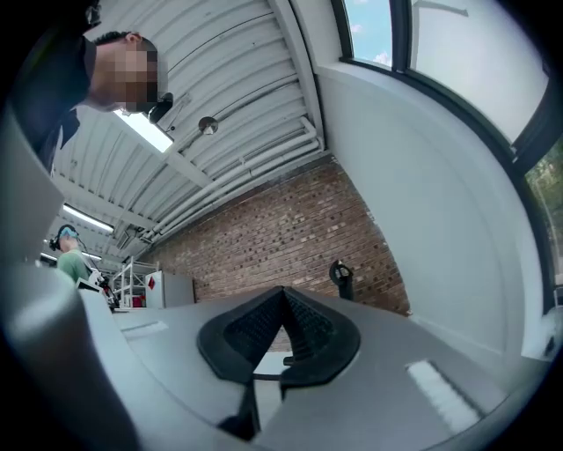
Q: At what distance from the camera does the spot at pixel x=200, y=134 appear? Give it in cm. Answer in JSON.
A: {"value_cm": 133.3}
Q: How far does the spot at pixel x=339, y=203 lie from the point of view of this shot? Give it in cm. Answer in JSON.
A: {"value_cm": 143.4}
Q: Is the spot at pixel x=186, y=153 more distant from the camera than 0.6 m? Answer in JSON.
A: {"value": true}
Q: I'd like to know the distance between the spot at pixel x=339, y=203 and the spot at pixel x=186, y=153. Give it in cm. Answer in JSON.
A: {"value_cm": 209.6}
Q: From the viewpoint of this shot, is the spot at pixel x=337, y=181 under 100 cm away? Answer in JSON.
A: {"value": false}
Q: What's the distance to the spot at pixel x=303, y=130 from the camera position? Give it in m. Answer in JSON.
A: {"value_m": 1.687}
